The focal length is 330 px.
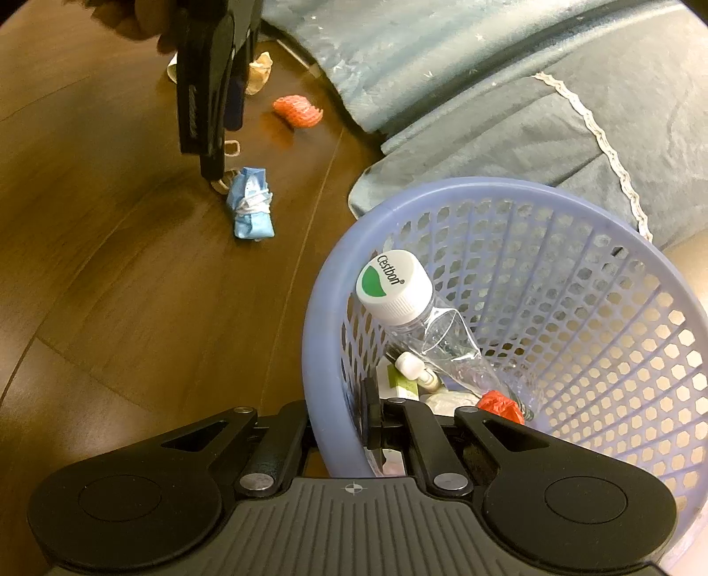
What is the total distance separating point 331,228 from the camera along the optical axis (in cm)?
34.1

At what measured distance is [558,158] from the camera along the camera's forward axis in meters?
0.337

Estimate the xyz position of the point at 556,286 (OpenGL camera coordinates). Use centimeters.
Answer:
(16.1, 0.8, -20.1)

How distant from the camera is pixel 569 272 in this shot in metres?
0.190

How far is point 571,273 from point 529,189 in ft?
0.248

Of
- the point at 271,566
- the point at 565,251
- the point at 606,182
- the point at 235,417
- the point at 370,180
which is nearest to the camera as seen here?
the point at 271,566

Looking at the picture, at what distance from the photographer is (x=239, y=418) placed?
0.245 feet

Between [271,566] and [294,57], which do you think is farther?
[294,57]

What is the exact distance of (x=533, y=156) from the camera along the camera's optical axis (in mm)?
356

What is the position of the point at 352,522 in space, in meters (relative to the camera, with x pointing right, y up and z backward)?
(0.002, -0.037, -0.044)

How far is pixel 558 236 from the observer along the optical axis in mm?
177

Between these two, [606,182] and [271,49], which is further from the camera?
[271,49]

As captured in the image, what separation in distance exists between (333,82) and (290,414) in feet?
2.653

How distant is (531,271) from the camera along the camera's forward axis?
19.9 cm

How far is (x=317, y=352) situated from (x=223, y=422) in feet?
0.109

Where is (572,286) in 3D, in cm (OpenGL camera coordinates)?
(17.3, 0.8, -19.6)

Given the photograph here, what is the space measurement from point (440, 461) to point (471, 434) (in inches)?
0.51

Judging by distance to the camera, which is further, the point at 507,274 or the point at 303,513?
the point at 507,274

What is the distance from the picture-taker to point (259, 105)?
0.371m

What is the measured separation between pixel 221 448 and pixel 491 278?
200mm

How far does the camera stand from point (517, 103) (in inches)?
14.74

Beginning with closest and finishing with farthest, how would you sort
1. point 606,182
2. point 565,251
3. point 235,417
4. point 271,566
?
point 271,566, point 235,417, point 565,251, point 606,182

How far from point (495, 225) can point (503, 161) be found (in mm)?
294
